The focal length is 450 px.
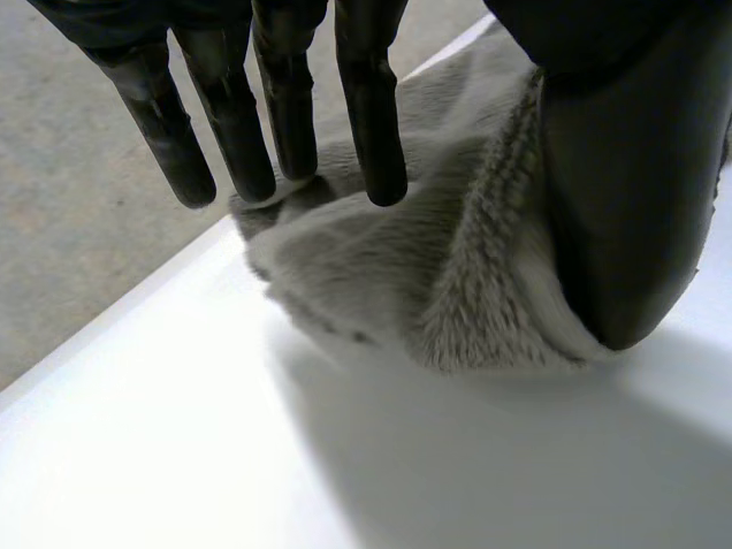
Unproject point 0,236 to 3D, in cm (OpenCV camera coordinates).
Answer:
(-46.2, -4.8, 56.7)

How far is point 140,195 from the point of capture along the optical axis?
2.043 feet

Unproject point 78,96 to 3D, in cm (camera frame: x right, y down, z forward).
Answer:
(-36.5, -22.7, 57.2)

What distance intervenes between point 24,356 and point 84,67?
388 millimetres

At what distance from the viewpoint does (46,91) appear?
0.56 m

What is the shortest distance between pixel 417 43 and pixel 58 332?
0.70m

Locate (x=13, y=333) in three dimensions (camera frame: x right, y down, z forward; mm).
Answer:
(-467, 78, 593)

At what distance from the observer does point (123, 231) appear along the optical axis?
623 millimetres

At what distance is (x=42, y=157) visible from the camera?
0.57 metres

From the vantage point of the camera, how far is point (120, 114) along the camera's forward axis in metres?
0.59

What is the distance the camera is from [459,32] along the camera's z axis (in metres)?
0.78

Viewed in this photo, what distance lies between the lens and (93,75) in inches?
22.63

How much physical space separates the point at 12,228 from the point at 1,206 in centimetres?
2.8

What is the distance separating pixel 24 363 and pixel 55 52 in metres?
0.40

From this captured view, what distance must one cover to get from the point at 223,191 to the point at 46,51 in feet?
0.86

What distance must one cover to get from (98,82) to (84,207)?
6.39 inches

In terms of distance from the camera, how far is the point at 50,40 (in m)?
0.55

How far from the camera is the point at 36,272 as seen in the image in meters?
0.59
